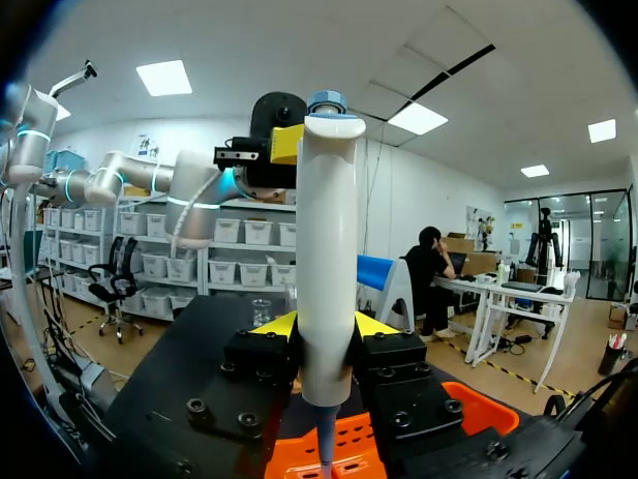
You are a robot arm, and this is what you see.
**Who's closer to the camera, the spot at (x=270, y=111) or the spot at (x=169, y=285)?**
spot at (x=270, y=111)

**Estimate the distance from the camera to the spot at (x=327, y=82). (Unit: m) Leave out the unit.**
1.81

**Of the spot at (x=177, y=303) and the spot at (x=459, y=245), which is a longer way from the camera?**
spot at (x=459, y=245)

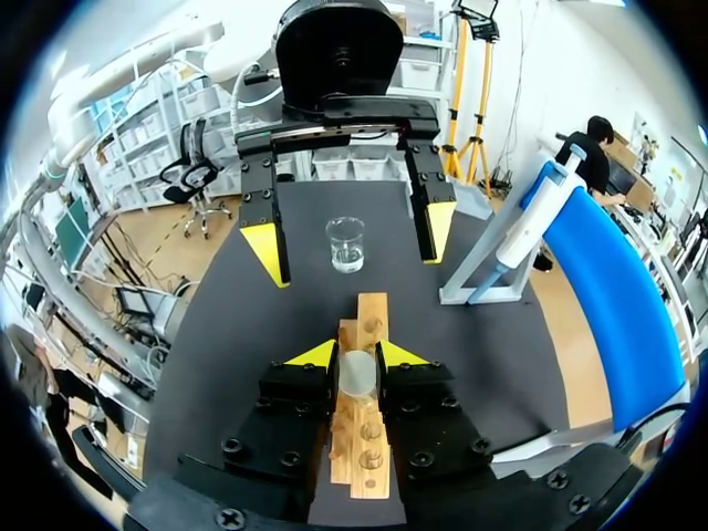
**Who's closer to the camera, the spot at (x=517, y=394) or the spot at (x=501, y=347)?**
spot at (x=517, y=394)

**Estimate the distance from the camera to the spot at (x=347, y=146). (Unit: m) Leave out the unit.**
1.92

**Of the spot at (x=357, y=225) and the spot at (x=236, y=195), which is a longer way from the camera?**
spot at (x=236, y=195)

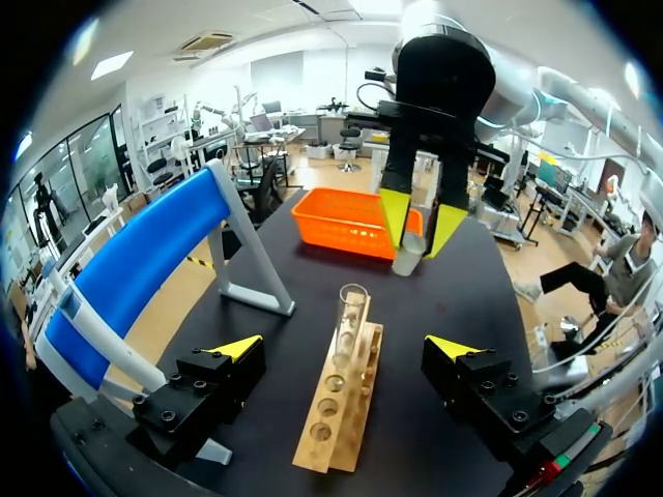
**Who's closer to the camera, the spot at (x=249, y=95) or the spot at (x=445, y=312)?**
spot at (x=445, y=312)

**Estimate the distance from the camera to the spot at (x=280, y=337). (Unit: m) Leave out the unit.**
0.35

**Of the spot at (x=292, y=179) and the spot at (x=264, y=256), which is a longer way from the camera?**
spot at (x=292, y=179)

